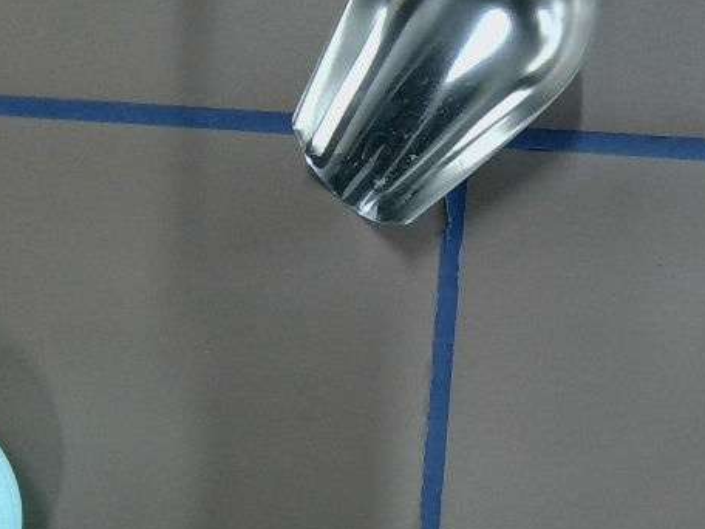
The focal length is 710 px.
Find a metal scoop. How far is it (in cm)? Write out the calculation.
Location: (466, 28)
Edge pixels: (347, 8), (544, 107)
Size in pixels = sqrt((544 - 347)^2 + (107 - 8)^2) = 220 px
True size: about 9.3 cm
Distance from the camera = focal length * true size / size in pixels = 710 * 9.3 / 220 = 30.0 cm
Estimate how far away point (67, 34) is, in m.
0.344
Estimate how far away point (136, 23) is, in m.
0.341
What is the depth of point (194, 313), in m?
0.344
